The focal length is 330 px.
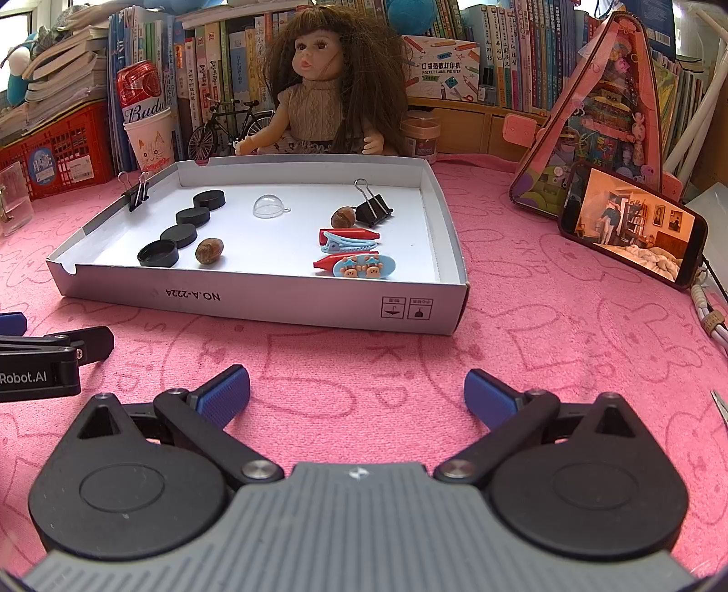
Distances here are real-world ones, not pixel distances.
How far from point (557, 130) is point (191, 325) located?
359 mm

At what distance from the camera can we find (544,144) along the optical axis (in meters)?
0.287

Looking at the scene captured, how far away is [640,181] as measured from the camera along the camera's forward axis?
0.246 meters

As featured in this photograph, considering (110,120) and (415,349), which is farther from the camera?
(110,120)

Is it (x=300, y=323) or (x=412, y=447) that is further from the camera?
(x=300, y=323)

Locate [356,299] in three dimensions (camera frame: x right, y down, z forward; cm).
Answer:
(-0.2, 0.5, 17.4)

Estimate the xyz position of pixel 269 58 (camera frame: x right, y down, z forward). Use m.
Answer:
(-0.118, -0.303, 0.360)

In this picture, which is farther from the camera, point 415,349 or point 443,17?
point 443,17

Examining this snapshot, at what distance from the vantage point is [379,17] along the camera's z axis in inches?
15.81

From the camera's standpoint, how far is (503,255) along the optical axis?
0.850 feet

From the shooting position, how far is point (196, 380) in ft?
0.508

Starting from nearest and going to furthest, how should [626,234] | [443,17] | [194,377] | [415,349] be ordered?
1. [194,377]
2. [415,349]
3. [626,234]
4. [443,17]

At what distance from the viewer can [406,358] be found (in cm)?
17.4

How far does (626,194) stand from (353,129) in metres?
0.313

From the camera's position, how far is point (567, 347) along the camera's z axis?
0.178 metres

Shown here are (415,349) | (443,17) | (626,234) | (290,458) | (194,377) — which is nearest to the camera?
(290,458)

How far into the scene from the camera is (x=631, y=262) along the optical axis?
25.5 cm

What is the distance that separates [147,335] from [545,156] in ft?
1.243

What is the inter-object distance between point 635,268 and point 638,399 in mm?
176

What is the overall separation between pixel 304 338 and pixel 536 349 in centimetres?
13.4

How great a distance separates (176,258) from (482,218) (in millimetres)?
277

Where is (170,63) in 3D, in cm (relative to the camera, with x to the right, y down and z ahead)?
(-30.2, -36.2, 39.1)

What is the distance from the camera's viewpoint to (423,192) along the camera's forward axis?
34.1 cm
